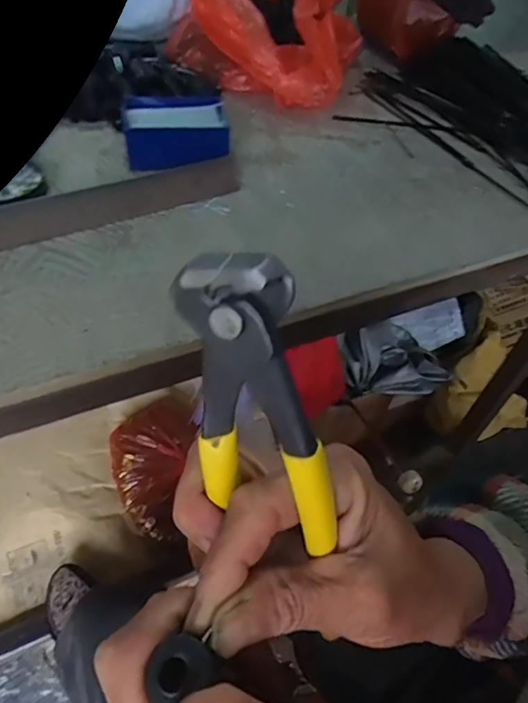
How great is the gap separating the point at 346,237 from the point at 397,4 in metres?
0.592

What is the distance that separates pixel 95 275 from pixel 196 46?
502mm

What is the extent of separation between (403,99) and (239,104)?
26.1cm

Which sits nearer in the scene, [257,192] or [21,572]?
[257,192]

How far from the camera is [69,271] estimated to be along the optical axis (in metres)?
0.411

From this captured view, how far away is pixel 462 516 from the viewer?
243mm

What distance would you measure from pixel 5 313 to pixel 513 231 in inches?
19.41

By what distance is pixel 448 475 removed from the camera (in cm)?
102.9

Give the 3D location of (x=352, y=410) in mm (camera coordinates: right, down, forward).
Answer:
(188, 125, 1037)

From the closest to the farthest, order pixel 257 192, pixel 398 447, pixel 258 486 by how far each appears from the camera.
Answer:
pixel 258 486 → pixel 257 192 → pixel 398 447

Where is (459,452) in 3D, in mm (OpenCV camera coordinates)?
(413, 214, 1030)

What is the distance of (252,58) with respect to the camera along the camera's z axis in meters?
0.651

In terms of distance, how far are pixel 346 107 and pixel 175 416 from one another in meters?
0.687

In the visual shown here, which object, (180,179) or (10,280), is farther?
(180,179)

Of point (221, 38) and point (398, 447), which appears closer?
point (221, 38)

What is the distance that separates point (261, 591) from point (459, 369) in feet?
3.434

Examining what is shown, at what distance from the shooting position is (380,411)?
1.192 m

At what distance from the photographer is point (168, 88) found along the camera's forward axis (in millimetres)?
634

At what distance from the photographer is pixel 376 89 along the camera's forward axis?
76.3 cm

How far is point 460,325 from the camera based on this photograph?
1.127 meters

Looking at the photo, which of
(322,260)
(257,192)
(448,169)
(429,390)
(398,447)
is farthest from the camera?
(398,447)

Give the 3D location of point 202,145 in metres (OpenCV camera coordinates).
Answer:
(-0.067, -0.225, 0.524)

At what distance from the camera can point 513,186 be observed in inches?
22.93
